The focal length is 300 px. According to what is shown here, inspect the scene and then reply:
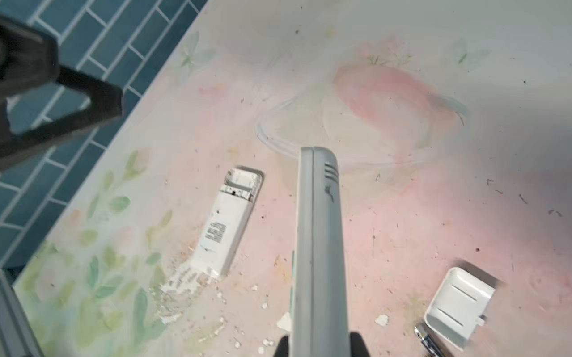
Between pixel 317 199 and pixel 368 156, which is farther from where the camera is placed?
pixel 368 156

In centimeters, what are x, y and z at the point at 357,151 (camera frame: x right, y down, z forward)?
(8.7, -2.9, 35.4)

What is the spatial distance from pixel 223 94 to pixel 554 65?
17.29 inches

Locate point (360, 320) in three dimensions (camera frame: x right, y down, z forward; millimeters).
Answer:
(73, 128, 287)

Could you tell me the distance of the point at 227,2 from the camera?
61.3 centimetres

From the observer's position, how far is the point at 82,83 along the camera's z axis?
0.164 meters

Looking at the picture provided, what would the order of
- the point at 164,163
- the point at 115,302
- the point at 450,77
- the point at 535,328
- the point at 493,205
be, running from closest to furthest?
the point at 535,328 → the point at 493,205 → the point at 450,77 → the point at 115,302 → the point at 164,163

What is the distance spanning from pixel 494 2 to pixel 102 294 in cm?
63.9

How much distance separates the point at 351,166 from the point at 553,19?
0.264m

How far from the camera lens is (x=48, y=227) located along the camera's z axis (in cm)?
64.9

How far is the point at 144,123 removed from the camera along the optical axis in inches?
23.03

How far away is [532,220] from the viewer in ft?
0.809

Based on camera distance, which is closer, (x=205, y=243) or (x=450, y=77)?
(x=450, y=77)

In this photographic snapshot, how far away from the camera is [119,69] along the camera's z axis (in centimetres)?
63.6

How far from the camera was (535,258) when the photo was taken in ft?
0.774

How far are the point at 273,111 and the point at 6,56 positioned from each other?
13.54 inches

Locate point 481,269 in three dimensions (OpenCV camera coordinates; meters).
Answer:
(0.174, 0.076, 0.252)

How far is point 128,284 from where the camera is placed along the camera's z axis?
0.453 m

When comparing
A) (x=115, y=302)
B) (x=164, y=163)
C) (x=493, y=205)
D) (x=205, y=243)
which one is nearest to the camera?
(x=493, y=205)

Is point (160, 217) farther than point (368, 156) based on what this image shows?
Yes

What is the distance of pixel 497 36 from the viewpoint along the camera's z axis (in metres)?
0.323

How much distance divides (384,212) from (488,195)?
0.099 meters

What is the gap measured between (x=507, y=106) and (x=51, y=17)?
680mm
